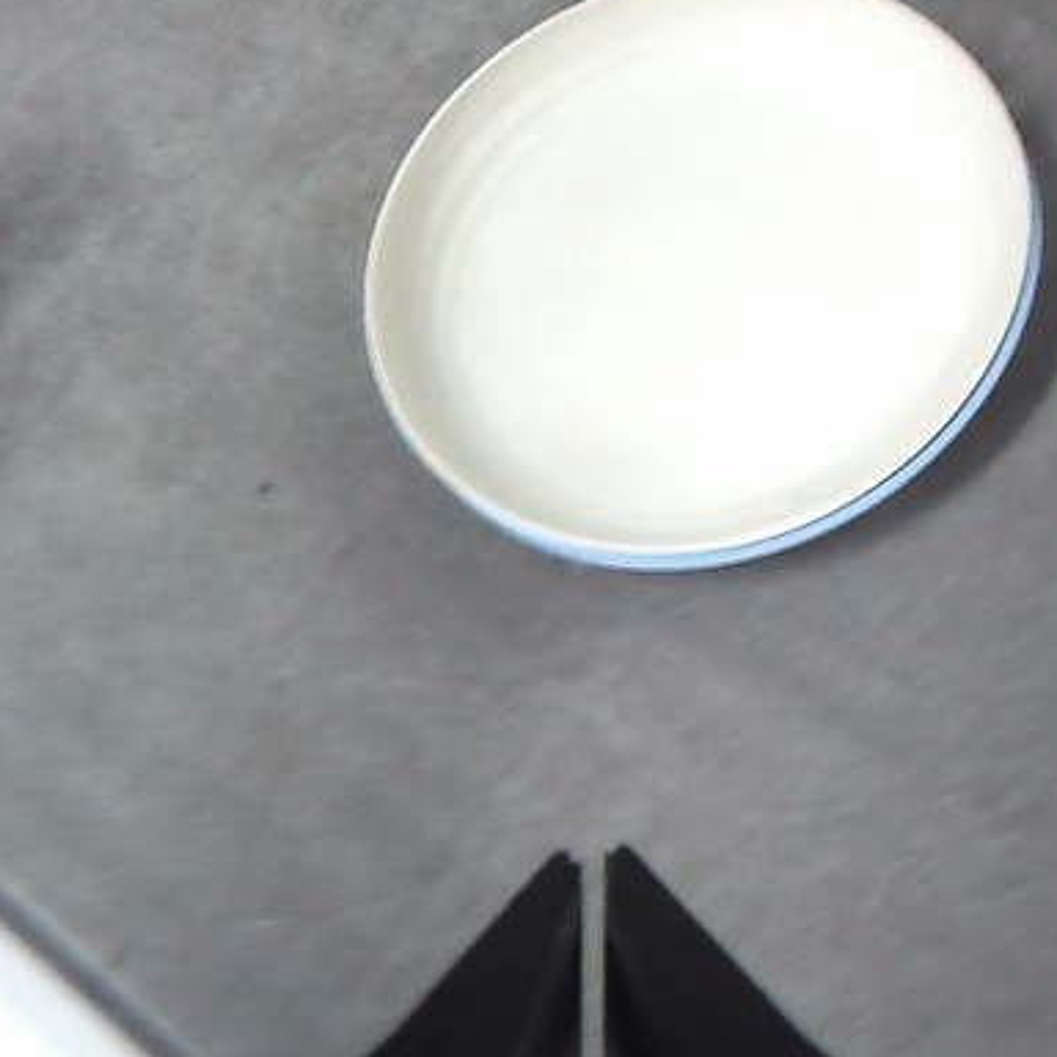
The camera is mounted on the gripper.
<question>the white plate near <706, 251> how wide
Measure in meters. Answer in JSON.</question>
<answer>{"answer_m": 0.204}</answer>
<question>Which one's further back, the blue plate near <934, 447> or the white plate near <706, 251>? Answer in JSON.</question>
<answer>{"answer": "white plate"}</answer>
